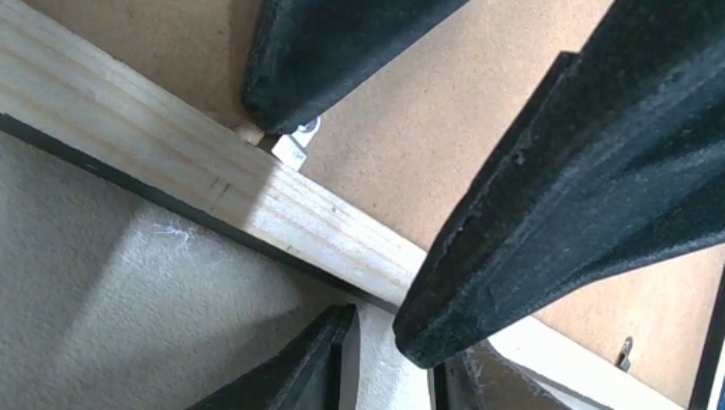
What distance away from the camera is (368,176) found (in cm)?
14.7

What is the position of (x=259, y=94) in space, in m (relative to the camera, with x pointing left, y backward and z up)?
(0.019, -0.118, 0.021)

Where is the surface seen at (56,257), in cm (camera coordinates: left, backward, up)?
(5.3, -11.0, -0.9)

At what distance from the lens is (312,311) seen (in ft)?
0.481

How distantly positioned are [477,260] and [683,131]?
0.028m

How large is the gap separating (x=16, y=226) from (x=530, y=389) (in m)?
0.087

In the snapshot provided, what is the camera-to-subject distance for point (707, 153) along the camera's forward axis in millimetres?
66

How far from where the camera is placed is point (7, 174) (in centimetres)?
10.4

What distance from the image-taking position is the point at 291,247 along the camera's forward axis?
0.121 meters

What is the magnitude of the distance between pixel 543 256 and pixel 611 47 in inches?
1.15

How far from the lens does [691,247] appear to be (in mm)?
84

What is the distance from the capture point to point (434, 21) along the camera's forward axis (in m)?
0.118

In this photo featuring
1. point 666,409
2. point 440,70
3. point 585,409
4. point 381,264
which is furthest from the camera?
point 666,409

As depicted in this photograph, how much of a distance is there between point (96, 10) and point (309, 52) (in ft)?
0.117

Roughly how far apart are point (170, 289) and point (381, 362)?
6.3 centimetres

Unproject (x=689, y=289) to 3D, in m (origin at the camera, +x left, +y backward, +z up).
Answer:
(-0.166, -0.290, -0.043)

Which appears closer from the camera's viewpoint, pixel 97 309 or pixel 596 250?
pixel 596 250

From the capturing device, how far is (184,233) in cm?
12.4

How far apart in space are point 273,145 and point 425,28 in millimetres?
39

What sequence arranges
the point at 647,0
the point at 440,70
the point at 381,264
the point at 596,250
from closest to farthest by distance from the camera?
the point at 647,0 → the point at 596,250 → the point at 381,264 → the point at 440,70

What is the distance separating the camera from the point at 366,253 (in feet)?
0.436

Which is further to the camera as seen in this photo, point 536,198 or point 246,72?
point 246,72

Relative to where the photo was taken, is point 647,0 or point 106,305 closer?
point 647,0
